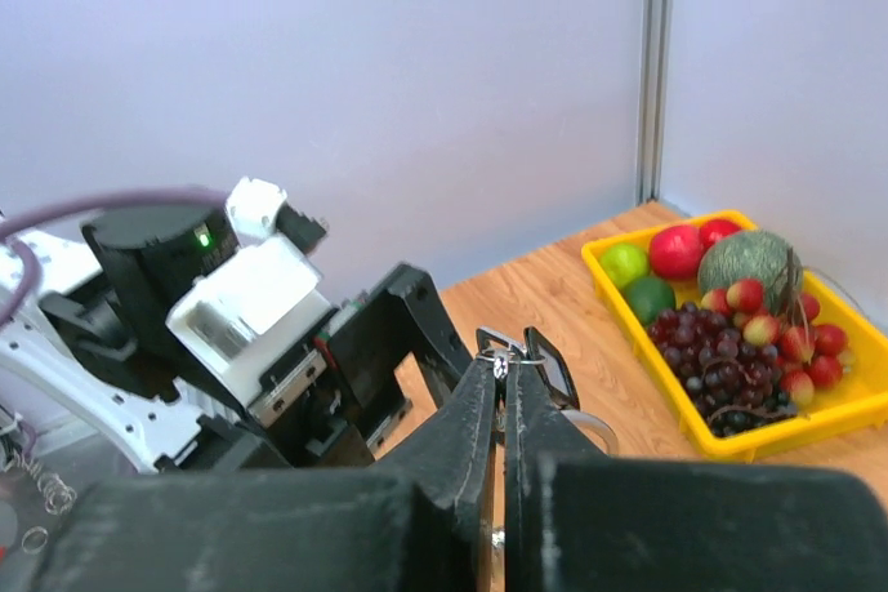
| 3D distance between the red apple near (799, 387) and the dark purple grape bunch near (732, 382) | 9.5 cm |
